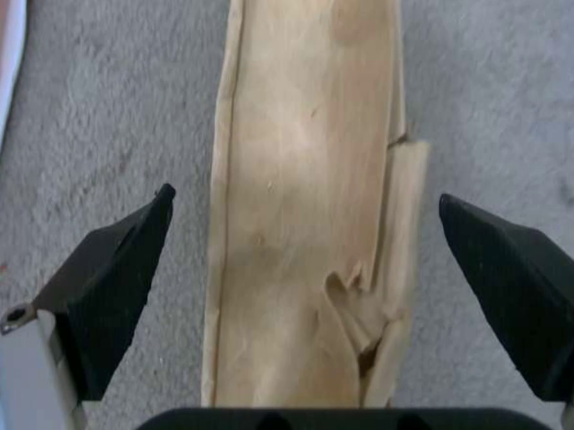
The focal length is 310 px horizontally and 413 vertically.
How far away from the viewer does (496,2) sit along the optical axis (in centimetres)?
17.8

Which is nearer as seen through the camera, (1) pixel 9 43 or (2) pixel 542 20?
(1) pixel 9 43

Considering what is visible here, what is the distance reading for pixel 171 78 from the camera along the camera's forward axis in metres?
0.159

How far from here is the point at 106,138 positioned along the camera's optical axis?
0.153 meters

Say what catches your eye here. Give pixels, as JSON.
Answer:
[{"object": "paper bag", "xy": [302, 234]}]

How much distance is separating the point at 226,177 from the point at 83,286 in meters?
0.086

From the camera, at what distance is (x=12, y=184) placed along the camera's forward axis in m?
0.148

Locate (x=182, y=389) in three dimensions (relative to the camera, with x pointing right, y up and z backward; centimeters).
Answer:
(-4.9, -6.1, -14.6)

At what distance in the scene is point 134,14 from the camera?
0.524ft

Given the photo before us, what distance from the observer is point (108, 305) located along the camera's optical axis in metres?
0.079

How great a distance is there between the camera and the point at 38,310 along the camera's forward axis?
0.067m

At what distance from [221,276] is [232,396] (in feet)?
0.131

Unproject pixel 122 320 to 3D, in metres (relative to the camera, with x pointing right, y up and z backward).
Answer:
(-0.045, -0.022, -0.086)

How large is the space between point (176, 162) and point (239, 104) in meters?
0.037

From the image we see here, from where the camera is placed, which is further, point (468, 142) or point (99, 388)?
point (468, 142)

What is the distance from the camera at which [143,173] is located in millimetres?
153

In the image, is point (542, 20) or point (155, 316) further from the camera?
point (542, 20)

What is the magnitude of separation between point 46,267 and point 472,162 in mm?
217
